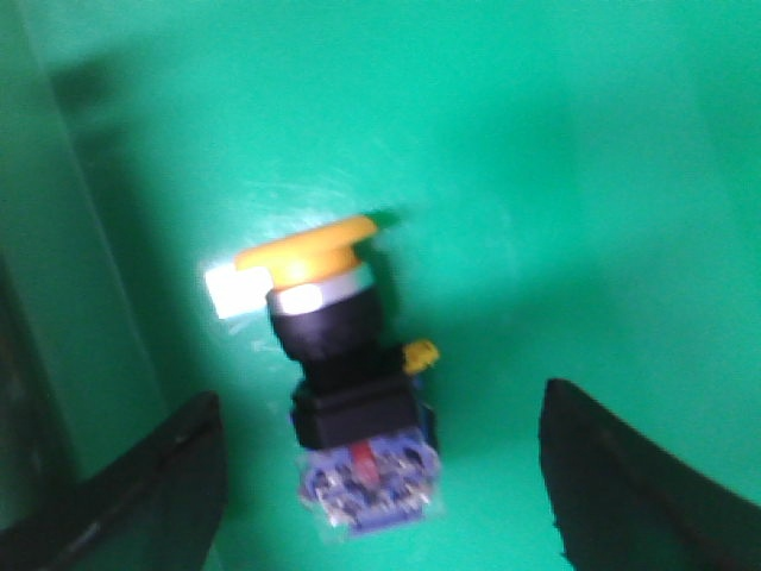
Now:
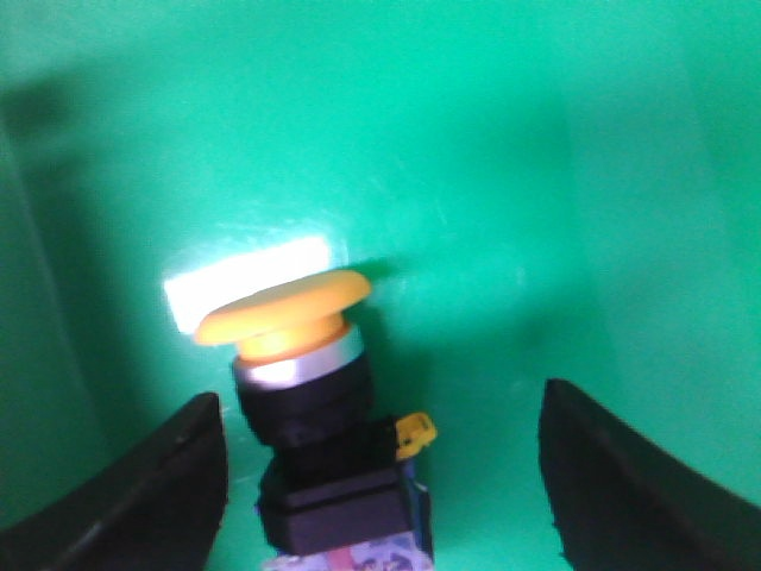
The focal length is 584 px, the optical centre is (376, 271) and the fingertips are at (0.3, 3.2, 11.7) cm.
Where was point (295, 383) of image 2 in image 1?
[317, 307]
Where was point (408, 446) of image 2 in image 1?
[414, 362]
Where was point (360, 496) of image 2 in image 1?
[375, 399]
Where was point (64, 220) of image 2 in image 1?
[114, 180]
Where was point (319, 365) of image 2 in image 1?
[336, 291]
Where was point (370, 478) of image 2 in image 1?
[381, 383]
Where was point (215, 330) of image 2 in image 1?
[250, 259]
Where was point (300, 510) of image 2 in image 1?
[325, 412]
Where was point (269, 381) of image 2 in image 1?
[295, 305]
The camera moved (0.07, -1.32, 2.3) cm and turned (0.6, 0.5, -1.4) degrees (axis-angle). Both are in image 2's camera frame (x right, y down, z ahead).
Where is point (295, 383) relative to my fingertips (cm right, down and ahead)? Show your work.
Same point in image 1: (317, 307)
Lens distortion: small
With the camera's turn undone = (317, 307) rotated by (-0.6, -0.5, 1.4) degrees = (311, 312)
Parallax in y = 312 - 383 = -71 px
Pixels from centre = 312 - 271 = 41 px
Depth = (focal length · move down - pixels from centre · move ahead) / parallax = (584 · (-1.32) - 41 · 2.3) / (-71) = (-770.88 - 94.3) / (-71) = -865.18 / (-71) = 12.2 cm
Right of the camera = (x - centre x) · depth / focal length = (295 - 376) · 12.2 / 584 = -1.7 cm
Down from the camera = (y - centre y) · depth / focal length = (383 - 271) · 12.2 / 584 = 2.3 cm
Offset = (right, down, depth) - fingertips = (-1.7, 2.3, 12.2) - (0.3, 3.2, 11.7) = (-2.0, -0.9, 0.5) cm
Between the fingers? maybe
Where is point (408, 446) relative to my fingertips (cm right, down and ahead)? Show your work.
Same point in image 1: (414, 362)
Lens distortion: small
With the camera's turn undone = (414, 362) rotated by (-0.6, -0.5, 1.4) degrees = (407, 369)
Parallax in y = 369 - 446 = -77 px
Pixels from centre = 369 - 271 = 98 px
Depth = (focal length · move down - pixels from centre · move ahead) / parallax = (584 · (-1.32) - 98 · 2.3) / (-77) = (-770.88 - 225.4) / (-77) = -996.28 / (-77) = 12.9 cm
Right of the camera = (x - centre x) · depth / focal length = (408 - 376) · 12.9 / 584 = 0.7 cm
Down from the camera = (y - centre y) · depth / focal length = (446 - 271) · 12.9 / 584 = 3.9 cm
Offset = (right, down, depth) - fingertips = (0.7, 3.9, 12.9) - (0.3, 3.2, 11.7) = (0.4, 0.7, 1.2) cm
Between the fingers? maybe
